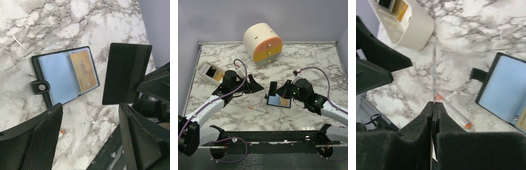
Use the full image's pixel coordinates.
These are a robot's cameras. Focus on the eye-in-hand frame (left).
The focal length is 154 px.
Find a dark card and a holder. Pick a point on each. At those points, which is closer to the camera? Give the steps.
Dark card: pixel (127, 72), depth: about 19.2 cm
Holder: pixel (65, 76), depth: about 30.7 cm
Depths: 19.2 < 30.7
Closer: dark card
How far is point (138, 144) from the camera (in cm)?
8.7
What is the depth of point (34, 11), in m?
0.276
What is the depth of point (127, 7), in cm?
56.0
